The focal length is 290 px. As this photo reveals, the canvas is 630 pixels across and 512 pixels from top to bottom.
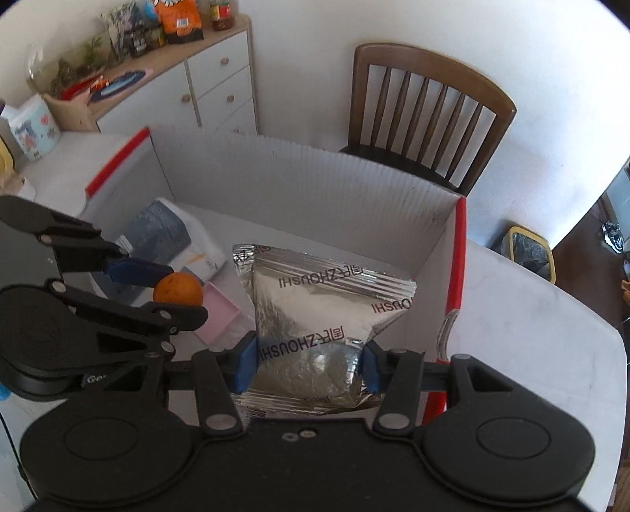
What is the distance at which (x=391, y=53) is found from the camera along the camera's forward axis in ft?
1.93

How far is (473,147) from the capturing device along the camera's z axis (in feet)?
2.23

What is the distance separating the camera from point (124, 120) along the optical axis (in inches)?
18.38

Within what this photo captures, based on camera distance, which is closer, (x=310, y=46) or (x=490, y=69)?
(x=490, y=69)

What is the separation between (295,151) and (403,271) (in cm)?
14.6

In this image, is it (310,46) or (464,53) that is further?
(310,46)

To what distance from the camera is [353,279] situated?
0.452ft

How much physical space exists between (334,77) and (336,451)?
95.3 centimetres

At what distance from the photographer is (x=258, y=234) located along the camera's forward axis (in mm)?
283

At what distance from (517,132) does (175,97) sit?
3.109ft

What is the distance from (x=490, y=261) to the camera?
0.28m

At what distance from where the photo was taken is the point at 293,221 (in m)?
0.27

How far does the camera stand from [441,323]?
0.14 m

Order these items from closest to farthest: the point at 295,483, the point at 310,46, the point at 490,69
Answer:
the point at 295,483 → the point at 490,69 → the point at 310,46

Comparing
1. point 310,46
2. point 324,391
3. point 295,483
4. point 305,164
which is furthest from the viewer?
point 310,46

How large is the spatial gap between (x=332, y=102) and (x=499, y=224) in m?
0.75

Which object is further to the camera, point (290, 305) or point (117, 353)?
point (290, 305)

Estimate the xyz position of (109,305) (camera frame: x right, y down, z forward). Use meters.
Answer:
(-0.090, 0.017, 0.111)

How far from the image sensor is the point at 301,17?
61.9 centimetres

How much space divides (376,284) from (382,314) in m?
0.01

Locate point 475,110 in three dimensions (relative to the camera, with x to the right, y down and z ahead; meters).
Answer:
(0.439, -0.417, 0.599)

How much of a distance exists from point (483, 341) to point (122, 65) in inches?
38.97

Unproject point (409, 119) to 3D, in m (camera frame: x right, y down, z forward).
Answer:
(0.298, -0.438, 0.751)
